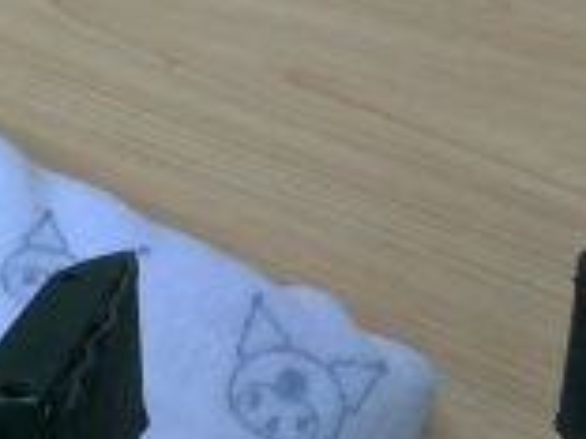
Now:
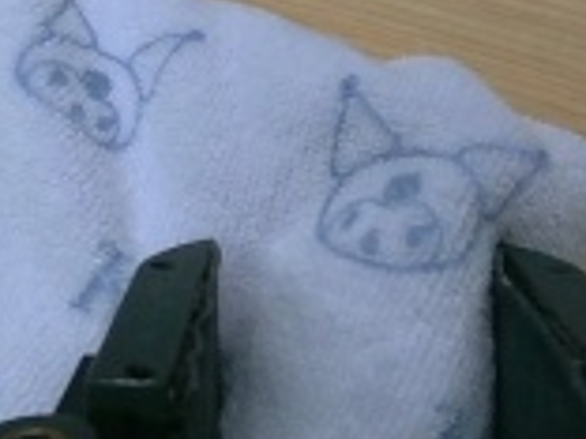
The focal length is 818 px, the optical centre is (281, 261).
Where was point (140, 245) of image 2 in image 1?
hidden
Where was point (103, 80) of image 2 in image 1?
hidden
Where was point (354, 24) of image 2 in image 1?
[259, 240]
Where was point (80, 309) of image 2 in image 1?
out of view
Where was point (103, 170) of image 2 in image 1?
hidden
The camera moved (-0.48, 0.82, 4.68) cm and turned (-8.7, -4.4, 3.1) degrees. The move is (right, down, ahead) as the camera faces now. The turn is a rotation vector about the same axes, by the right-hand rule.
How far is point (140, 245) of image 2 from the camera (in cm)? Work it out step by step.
Same point in image 1: hidden, so can't triangulate
Estimated depth ~ 9.9 cm
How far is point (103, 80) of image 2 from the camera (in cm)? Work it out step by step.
Same point in image 1: hidden, so can't triangulate
Estimated depth ~ 11.6 cm
